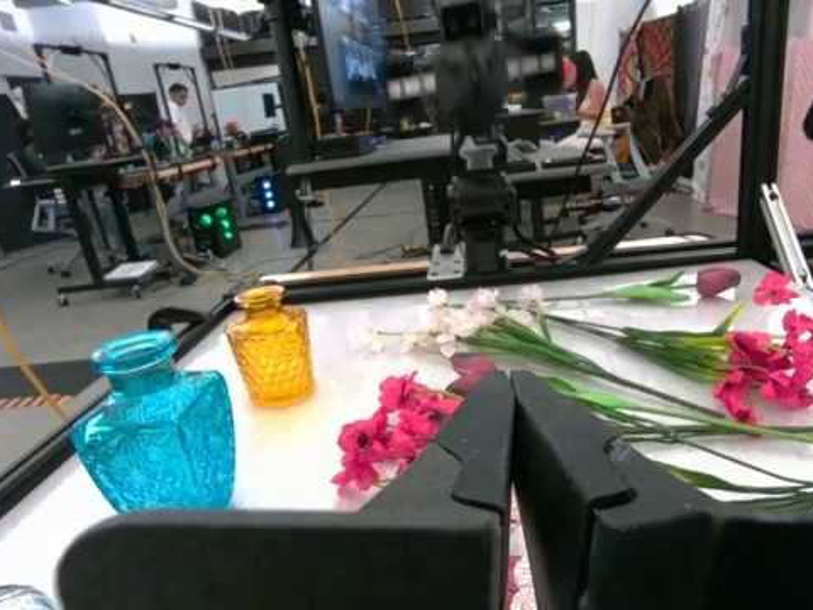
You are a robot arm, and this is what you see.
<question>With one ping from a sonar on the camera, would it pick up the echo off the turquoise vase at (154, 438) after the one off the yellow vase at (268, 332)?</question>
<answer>No.</answer>
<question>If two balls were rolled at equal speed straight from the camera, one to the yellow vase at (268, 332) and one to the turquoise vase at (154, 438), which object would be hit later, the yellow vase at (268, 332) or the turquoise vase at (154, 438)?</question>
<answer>The yellow vase.</answer>
